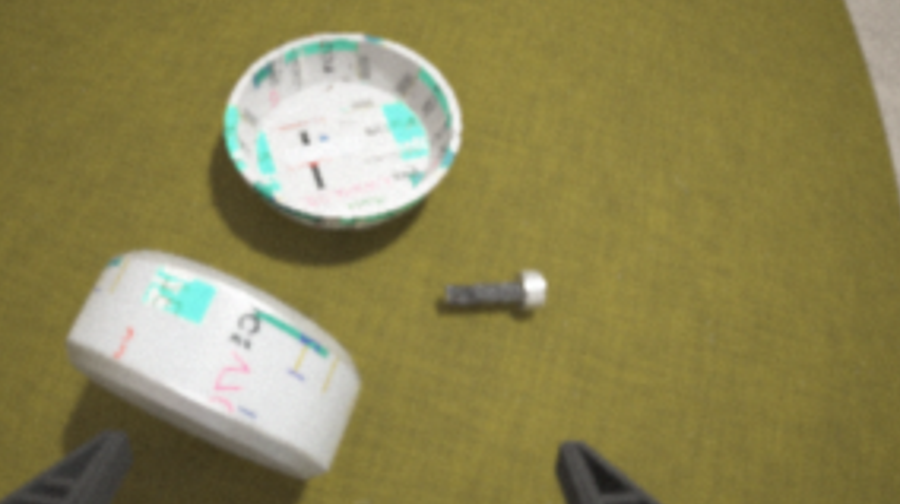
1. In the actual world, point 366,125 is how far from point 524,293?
roughly 100 mm
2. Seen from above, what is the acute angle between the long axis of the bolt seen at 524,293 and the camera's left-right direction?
roughly 8°
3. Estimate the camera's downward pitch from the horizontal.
roughly 62°
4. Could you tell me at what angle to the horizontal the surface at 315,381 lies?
roughly 51°
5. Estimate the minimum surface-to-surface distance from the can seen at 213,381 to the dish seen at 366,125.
roughly 49 mm
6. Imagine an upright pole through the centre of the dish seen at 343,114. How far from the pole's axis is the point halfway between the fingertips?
roughly 138 mm
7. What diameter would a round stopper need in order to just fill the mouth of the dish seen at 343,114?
roughly 87 mm
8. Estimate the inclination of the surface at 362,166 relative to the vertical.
roughly 90°
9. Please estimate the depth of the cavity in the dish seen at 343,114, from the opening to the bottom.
roughly 22 mm
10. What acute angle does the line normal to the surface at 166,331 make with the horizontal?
roughly 87°
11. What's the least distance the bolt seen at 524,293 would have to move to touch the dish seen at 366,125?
roughly 32 mm
